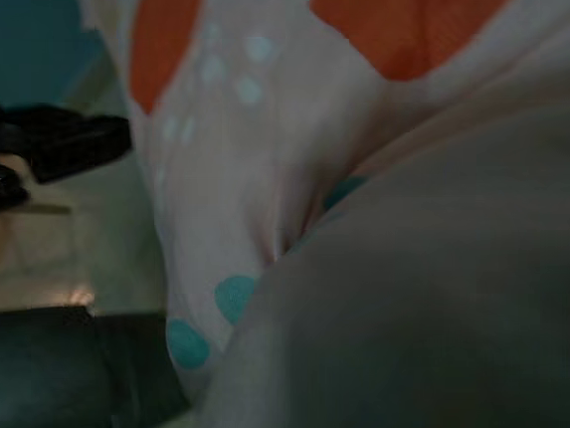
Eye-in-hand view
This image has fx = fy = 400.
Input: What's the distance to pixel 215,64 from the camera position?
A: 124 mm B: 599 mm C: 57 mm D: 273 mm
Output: A
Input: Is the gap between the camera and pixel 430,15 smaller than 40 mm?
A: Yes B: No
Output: B
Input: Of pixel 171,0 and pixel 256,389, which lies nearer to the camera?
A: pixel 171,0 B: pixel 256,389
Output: B
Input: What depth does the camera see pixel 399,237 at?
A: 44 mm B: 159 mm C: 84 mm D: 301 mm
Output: C
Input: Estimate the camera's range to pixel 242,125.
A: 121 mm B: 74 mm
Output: A
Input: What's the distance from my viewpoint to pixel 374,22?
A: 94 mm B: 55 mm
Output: A
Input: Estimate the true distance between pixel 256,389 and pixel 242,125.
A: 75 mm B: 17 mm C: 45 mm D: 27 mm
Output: A
